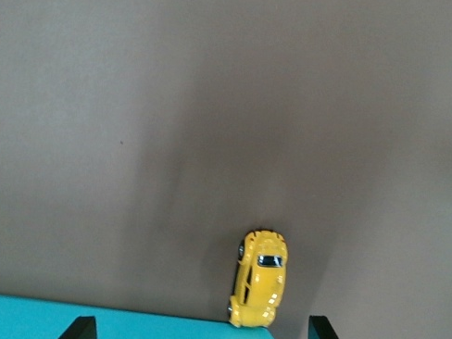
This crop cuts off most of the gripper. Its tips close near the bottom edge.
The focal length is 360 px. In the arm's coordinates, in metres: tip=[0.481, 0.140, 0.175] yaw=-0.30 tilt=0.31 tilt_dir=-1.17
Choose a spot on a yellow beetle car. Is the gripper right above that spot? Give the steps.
Yellow beetle car: pixel (258, 285)
Spot straight below the gripper: (173, 193)
Error right in the picture ≈ 0.075 m
Error up in the picture ≈ -0.095 m
Picture right, in the arm's axes = (cos(yaw), sin(yaw)) = (cos(-0.30), sin(-0.30)) = (0.955, -0.296)
Picture up, in the arm's axes = (-sin(yaw), cos(yaw)) = (0.296, 0.955)
Move = error right × picture right + error up × picture up = 0.075 × (0.955, -0.296) + (-0.095) × (0.296, 0.955) = (0.044, -0.113) m
New position = tip + move = (0.481, 0.140) + (0.044, -0.113) = (0.525, 0.027) m
Length of the move = √(0.044² + (-0.113)²) = 0.121 m
Lined up (within 0.02 m)? 0.121 ≥ 0.02, so no
